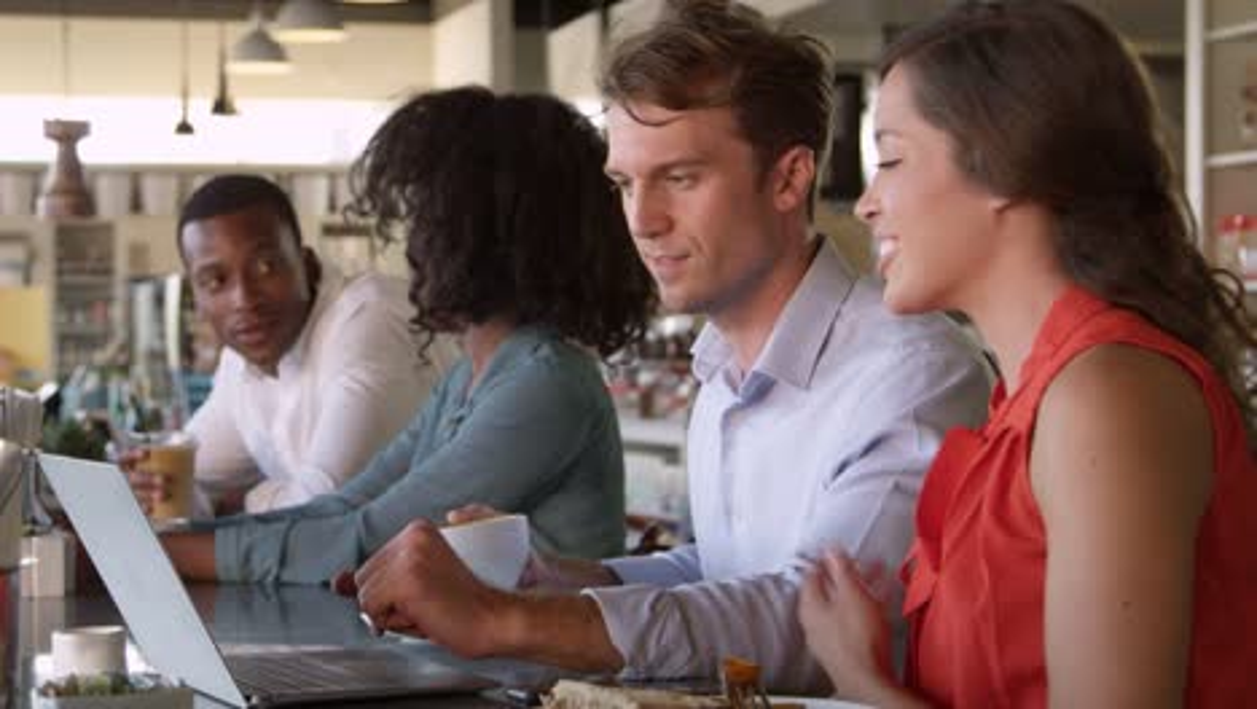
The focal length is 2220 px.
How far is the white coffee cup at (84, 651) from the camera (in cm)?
188.7
